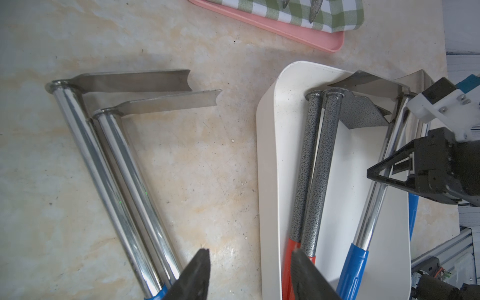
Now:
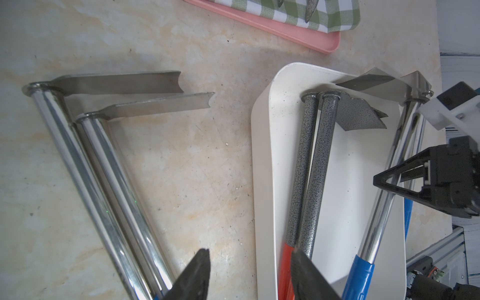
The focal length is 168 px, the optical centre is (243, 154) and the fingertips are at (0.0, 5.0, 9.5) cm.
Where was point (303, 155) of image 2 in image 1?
[308, 152]
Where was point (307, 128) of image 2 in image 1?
[311, 126]
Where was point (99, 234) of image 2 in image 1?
[112, 224]
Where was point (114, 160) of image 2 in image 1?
[127, 154]
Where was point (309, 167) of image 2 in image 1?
[313, 164]
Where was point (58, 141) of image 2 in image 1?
[76, 135]
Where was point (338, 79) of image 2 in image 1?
[342, 77]
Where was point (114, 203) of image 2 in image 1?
[127, 195]
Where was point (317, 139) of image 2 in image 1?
[321, 136]
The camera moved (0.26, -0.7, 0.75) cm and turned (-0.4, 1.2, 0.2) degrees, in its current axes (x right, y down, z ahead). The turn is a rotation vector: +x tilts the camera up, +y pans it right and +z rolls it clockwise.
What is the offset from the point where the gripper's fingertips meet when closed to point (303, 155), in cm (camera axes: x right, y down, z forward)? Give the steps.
Match in image 1: (308, 152)
Lens distortion: small
Corrected for the turn = (308, 152) rotated by (0.4, -1.2, -0.2) degrees = (304, 151)
Disparity in y = 151 − 155 = -4 px, too small to triangulate
Depth by eye ≈ 26.1 cm
Right of the camera = (x − centre x) × depth / focal length = (303 − 243) × 26.1 / 168 = 9.3 cm
Down from the camera = (y − centre y) × depth / focal length = (155 − 154) × 26.1 / 168 = 0.2 cm
Offset = (right, down, depth) − fingertips = (9.3, 0.2, 26.1) − (0.0, 5.0, 9.5) = (9.3, -4.8, 16.6) cm
Between the fingers? no
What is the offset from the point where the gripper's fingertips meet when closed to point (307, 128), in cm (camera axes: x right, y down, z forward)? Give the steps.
Match in image 1: (311, 126)
Lens distortion: small
Corrected for the turn = (311, 126) rotated by (0.4, -1.2, -0.2) degrees = (307, 125)
Disparity in y = 125 − 128 = -3 px, too small to triangulate
Depth by eye ≈ 26.4 cm
Right of the camera ≈ 10.1 cm
Down from the camera ≈ -3.9 cm
Offset = (right, down, depth) − fingertips = (10.1, -3.9, 26.4) − (0.0, 5.0, 9.5) = (10.1, -8.9, 16.9) cm
Between the fingers? no
